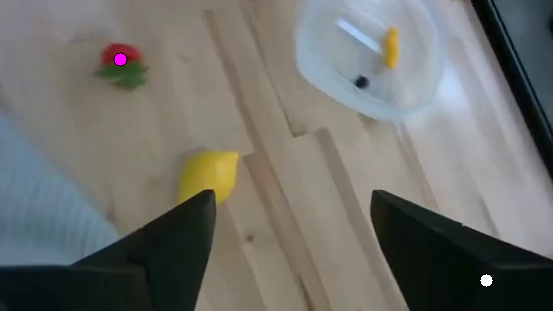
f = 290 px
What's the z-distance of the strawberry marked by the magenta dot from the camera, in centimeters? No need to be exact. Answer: Roughly 24 centimeters.
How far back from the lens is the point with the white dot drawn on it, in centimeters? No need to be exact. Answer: 6 centimeters from the camera.
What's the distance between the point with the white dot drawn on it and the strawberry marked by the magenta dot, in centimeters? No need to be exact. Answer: Somewhere around 27 centimeters.
